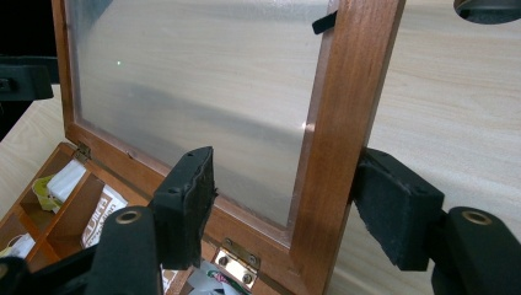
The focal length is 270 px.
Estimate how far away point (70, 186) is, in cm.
21.9
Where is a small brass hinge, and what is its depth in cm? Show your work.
Location: (240, 263)
Edge pixels: (230, 276), (246, 250)
Span in the image = √((246 - 230)² + (276 - 250)²) = 31 px
Actual span ≈ 1.4 cm
Depth = focal length · actual span / span in the image = 270 · 1.4 / 31 = 12.2 cm
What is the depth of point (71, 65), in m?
0.227
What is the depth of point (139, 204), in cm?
17.1
